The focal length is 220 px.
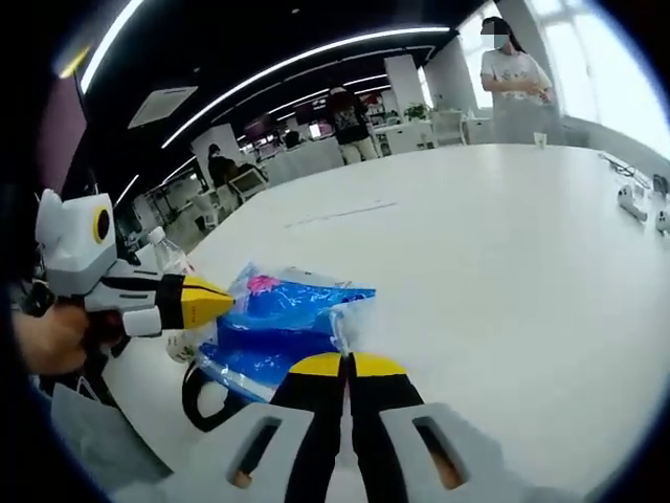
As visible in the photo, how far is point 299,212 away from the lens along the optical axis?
620 mm

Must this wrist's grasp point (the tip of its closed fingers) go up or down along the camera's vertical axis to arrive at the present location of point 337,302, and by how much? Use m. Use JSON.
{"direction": "up", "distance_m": 0.022}

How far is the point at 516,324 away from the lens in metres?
0.169

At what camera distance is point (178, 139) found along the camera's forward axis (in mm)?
3886

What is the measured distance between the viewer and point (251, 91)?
3.865m

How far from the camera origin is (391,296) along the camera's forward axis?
0.869 feet

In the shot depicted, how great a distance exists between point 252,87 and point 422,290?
19.190 ft

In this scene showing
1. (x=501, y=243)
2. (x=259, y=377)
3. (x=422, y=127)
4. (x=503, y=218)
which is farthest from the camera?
(x=422, y=127)

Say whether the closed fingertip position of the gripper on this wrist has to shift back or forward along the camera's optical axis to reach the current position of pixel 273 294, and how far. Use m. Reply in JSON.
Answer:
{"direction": "forward", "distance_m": 0.051}

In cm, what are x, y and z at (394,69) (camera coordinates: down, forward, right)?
(-446.5, 382.9, 117.2)

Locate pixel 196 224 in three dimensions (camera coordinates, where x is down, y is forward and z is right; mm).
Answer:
(-686, 4165, -3396)

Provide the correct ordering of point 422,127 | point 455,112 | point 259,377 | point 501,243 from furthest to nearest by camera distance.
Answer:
point 422,127 > point 455,112 > point 501,243 > point 259,377

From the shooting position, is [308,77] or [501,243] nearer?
[501,243]

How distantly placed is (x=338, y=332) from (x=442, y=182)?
0.531 meters

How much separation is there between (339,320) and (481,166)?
2.292ft

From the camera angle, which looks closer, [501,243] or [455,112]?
[501,243]

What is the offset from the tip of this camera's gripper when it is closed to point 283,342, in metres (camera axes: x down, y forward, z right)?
(0.001, 0.003, -0.051)

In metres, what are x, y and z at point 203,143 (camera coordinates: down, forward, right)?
(-2.892, 4.295, -3.667)

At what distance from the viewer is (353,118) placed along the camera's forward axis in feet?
7.424

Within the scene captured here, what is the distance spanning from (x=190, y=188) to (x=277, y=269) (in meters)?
5.953

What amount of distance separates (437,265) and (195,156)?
20.551ft

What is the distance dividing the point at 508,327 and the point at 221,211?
3.434m

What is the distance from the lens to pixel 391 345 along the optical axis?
0.208 metres

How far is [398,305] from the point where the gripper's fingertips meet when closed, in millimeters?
131

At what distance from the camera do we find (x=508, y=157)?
59.3 cm

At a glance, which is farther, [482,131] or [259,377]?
[482,131]

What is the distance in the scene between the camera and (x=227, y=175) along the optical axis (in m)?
2.641
